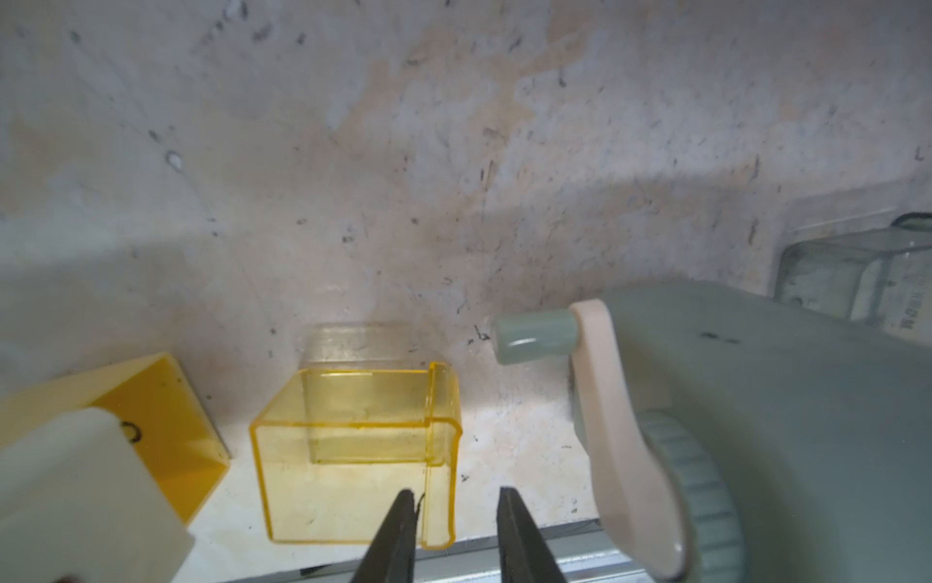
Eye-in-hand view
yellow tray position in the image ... (354, 454)
